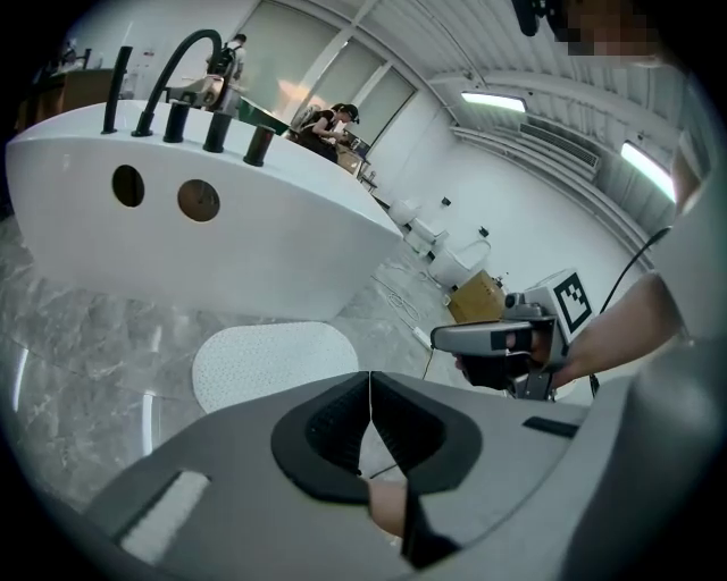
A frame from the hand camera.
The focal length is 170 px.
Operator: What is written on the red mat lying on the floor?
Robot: The mat is white, with no visible writing.
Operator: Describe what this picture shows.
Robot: A fisheye view over a dark gripper shows a large white tub with black fixtures, a pale mat on a grey marbled floor, a person's arm with a handheld device, and people working in the background.
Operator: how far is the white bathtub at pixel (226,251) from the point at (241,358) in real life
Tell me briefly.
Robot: Estimated: 15.0 inches.
